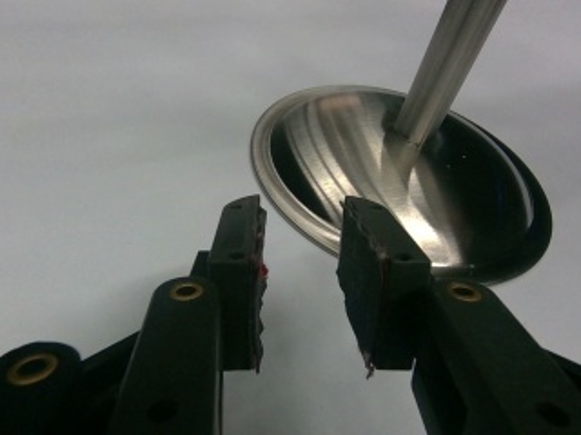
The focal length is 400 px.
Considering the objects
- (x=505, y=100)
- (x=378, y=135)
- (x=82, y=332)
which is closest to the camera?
(x=82, y=332)

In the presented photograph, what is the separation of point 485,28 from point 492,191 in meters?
0.075

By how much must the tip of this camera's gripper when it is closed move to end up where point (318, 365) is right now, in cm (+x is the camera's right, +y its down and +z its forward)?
(0.6, 4.4, 1.1)

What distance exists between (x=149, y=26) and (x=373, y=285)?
265 millimetres

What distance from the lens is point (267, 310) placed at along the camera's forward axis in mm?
133

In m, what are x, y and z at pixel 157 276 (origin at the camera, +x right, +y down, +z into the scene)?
(-0.047, 0.021, 0.134)

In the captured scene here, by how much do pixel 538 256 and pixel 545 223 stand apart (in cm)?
2.3

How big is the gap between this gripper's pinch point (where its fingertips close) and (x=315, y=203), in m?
0.058

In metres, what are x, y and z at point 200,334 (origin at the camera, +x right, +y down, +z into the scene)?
(-0.014, 0.018, 0.060)

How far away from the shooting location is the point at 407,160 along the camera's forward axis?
19.3 cm

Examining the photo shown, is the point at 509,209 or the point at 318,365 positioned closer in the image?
the point at 318,365

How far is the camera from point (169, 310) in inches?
2.55

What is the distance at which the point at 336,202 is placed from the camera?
171 millimetres

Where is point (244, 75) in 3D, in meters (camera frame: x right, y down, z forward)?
(-0.029, -0.088, 0.242)

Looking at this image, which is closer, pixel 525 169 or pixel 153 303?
pixel 153 303

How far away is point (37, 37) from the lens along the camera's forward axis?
232mm

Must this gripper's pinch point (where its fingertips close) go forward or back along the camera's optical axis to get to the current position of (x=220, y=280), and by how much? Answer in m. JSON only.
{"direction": "back", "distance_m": 0.038}

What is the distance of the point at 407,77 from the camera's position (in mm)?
280

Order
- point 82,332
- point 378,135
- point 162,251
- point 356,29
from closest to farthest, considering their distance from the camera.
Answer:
point 82,332, point 162,251, point 378,135, point 356,29

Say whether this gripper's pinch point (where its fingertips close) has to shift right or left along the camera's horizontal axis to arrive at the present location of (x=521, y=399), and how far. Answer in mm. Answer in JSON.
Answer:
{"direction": "right", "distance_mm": 25}

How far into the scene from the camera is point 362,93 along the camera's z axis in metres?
0.238

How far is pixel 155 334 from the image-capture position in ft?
0.194

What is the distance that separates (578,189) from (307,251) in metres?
0.161

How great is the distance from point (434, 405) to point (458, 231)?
0.119 metres

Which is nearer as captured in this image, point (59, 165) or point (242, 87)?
point (59, 165)

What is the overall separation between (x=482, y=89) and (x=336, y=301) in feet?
0.724

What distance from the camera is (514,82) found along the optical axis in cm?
30.4
